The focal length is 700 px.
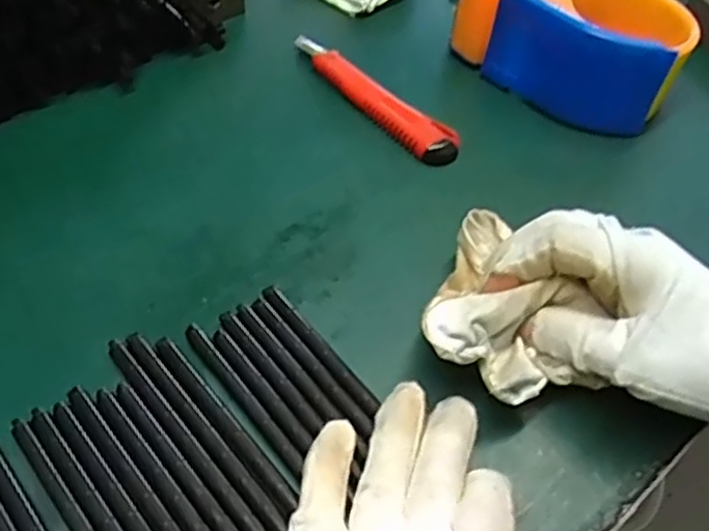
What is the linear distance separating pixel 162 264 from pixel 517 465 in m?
0.190

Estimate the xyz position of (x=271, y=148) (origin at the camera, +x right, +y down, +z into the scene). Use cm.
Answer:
(-4.7, -6.7, 40.0)

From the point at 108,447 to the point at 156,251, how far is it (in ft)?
0.348

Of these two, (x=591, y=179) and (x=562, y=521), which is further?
(x=591, y=179)

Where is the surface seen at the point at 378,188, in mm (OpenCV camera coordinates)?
(13, -42, 380)

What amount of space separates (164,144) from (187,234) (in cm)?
7.5

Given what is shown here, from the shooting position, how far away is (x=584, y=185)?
0.408 metres

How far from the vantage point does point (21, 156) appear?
392mm

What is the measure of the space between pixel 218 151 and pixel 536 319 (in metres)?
0.208

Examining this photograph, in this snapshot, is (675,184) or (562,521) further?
(675,184)

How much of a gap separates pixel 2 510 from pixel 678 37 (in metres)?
0.411

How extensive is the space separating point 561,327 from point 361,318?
0.092m

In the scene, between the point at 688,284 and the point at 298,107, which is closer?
the point at 688,284

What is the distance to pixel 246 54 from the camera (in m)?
0.460

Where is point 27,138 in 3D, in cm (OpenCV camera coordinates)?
(-18.7, -7.3, 40.1)

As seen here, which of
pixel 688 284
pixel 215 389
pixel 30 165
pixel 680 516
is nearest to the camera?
pixel 688 284

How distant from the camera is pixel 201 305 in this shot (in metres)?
0.328

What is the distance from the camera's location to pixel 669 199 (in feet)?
1.333

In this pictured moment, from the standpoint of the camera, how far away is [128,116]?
16.51 inches

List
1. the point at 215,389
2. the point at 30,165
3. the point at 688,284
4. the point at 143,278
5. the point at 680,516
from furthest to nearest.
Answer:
the point at 680,516, the point at 30,165, the point at 143,278, the point at 215,389, the point at 688,284

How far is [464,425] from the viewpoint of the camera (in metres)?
0.278

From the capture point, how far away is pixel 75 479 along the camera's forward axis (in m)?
0.273

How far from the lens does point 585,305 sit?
298 mm
